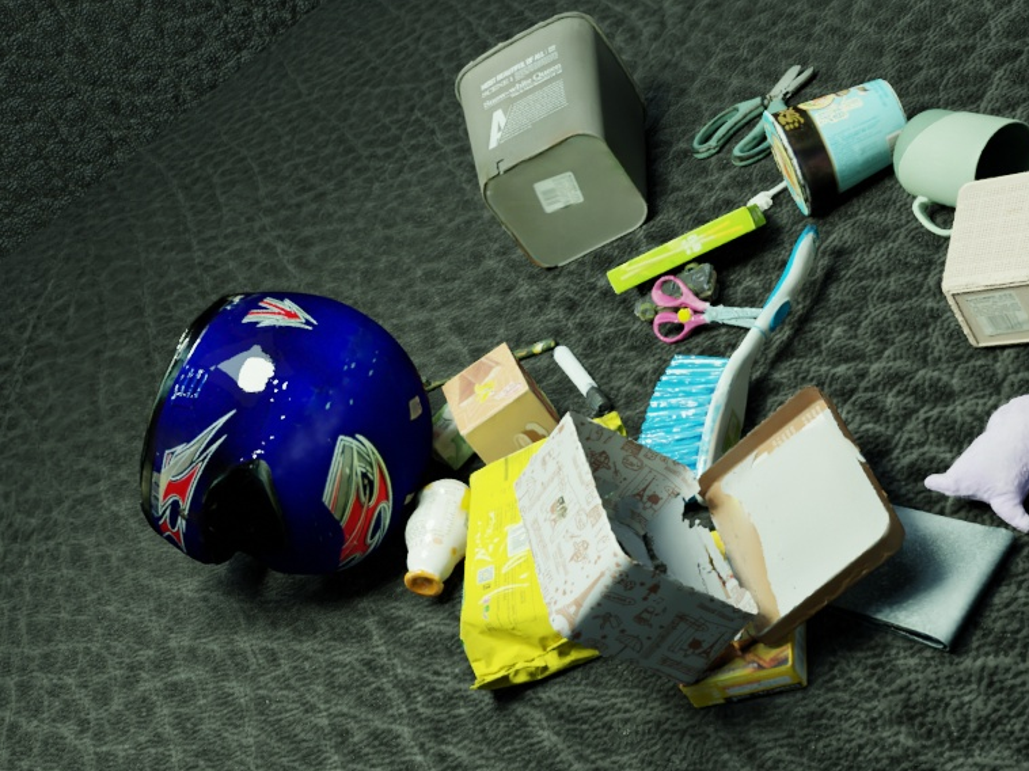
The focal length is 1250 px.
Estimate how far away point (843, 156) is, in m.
1.17
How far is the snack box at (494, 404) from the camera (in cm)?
119.0
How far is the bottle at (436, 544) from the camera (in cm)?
114.3
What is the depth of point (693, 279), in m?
1.22
